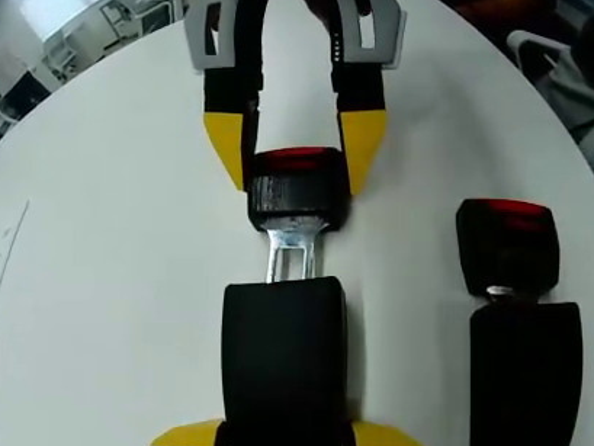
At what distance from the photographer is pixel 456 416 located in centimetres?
10.3

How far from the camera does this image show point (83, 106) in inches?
13.75

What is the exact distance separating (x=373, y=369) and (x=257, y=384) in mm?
55

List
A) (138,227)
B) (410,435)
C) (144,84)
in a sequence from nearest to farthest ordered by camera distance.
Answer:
(410,435) < (138,227) < (144,84)

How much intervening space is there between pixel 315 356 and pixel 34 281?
10.02 inches

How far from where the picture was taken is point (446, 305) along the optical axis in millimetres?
131

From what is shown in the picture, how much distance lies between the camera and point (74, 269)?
0.188 metres

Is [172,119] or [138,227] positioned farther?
[172,119]

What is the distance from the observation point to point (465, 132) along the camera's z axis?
7.32 inches

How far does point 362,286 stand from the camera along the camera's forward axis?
144 millimetres

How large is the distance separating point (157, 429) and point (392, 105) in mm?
256

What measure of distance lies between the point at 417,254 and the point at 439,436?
8.9cm

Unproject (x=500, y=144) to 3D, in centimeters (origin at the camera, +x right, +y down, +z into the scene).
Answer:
(14.1, -6.1, 17.7)

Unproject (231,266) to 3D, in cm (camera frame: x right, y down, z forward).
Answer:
(-3.5, 2.3, 16.3)

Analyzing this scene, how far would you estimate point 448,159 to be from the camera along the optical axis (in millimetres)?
176

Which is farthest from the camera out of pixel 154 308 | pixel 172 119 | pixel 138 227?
pixel 172 119

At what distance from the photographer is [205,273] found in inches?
6.43

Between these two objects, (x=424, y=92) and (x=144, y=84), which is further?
(x=144, y=84)

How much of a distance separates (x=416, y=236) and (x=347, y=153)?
5.6cm

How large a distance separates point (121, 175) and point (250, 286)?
0.602 ft

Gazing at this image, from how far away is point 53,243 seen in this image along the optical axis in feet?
0.689

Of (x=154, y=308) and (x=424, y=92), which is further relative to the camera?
(x=424, y=92)

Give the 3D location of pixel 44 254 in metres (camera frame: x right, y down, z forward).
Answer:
(-0.224, 0.018, 0.206)
